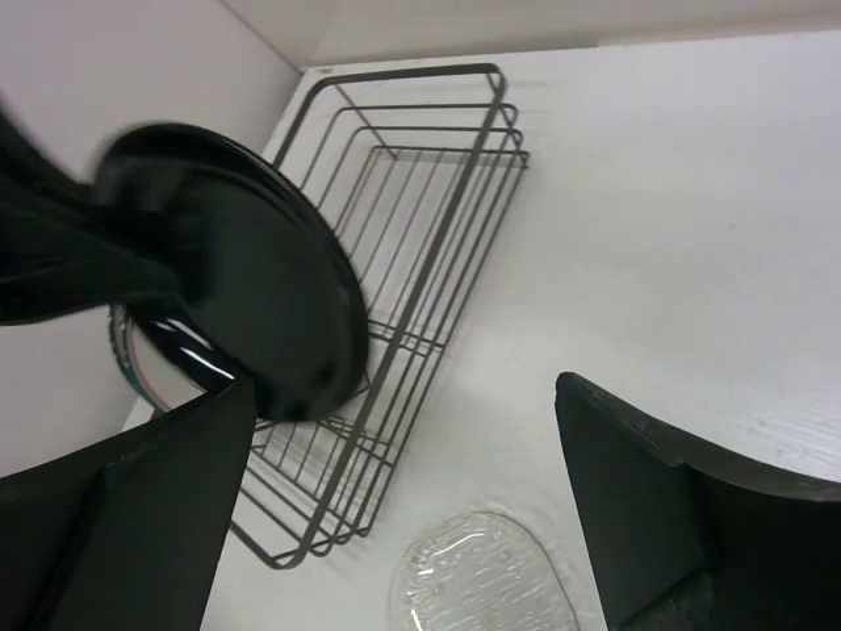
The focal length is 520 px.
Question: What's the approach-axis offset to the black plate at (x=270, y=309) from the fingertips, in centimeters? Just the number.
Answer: 7.4

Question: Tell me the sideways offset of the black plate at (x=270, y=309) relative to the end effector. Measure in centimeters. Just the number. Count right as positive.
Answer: -6.4

